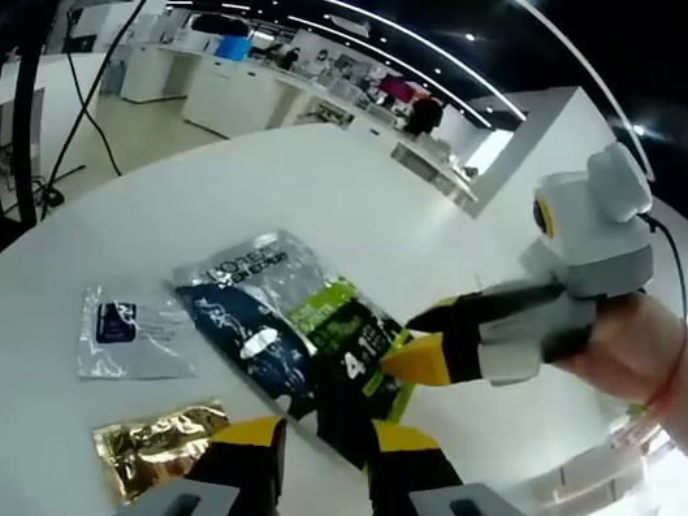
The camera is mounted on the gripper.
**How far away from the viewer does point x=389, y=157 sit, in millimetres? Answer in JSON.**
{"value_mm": 862}

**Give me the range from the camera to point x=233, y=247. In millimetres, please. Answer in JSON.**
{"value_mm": 186}

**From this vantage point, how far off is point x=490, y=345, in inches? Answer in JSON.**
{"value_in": 5.0}

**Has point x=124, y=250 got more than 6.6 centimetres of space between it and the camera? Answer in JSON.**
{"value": true}

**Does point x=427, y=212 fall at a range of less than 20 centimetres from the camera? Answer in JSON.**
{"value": false}

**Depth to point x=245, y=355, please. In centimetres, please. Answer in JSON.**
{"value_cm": 12.9}

